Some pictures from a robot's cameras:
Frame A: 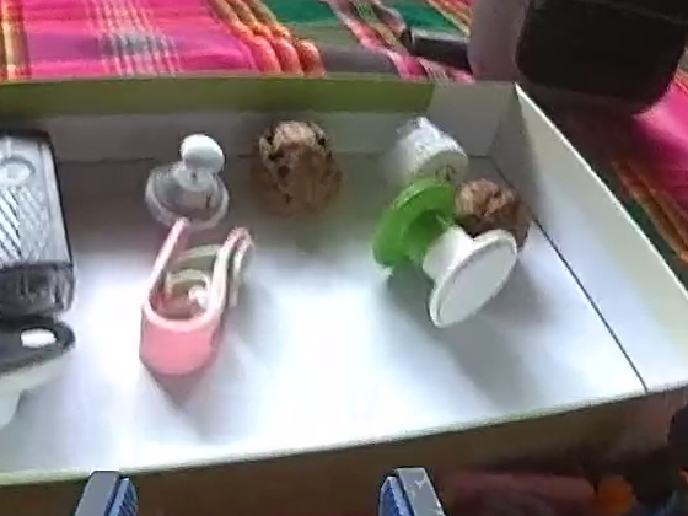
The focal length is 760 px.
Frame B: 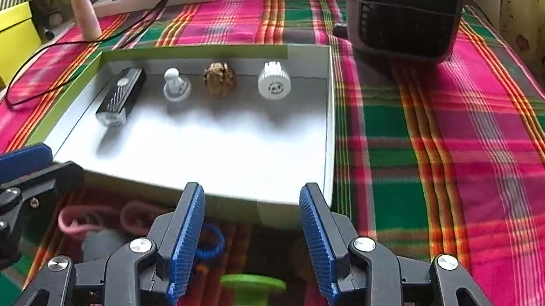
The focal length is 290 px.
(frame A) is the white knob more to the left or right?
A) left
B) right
A)
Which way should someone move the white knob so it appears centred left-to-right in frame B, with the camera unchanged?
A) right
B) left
A)
